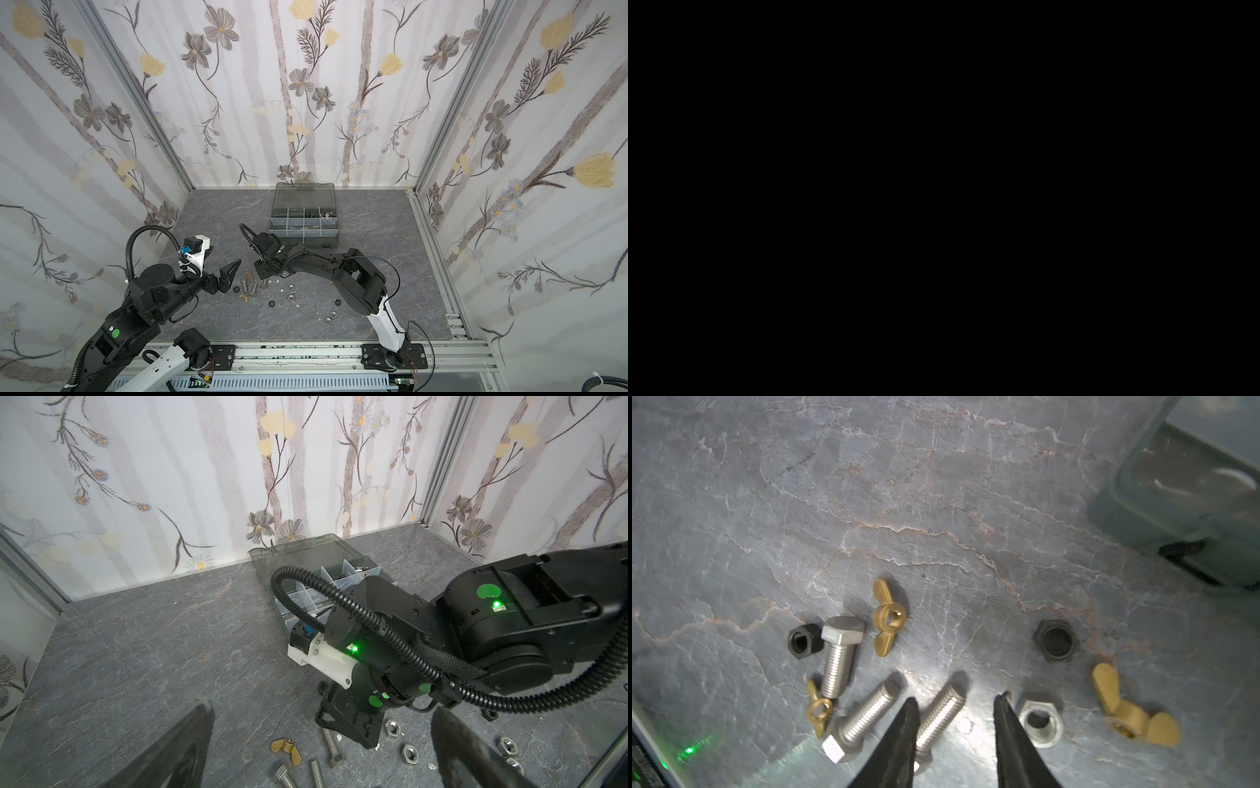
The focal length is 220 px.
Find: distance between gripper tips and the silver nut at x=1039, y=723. 71 mm.
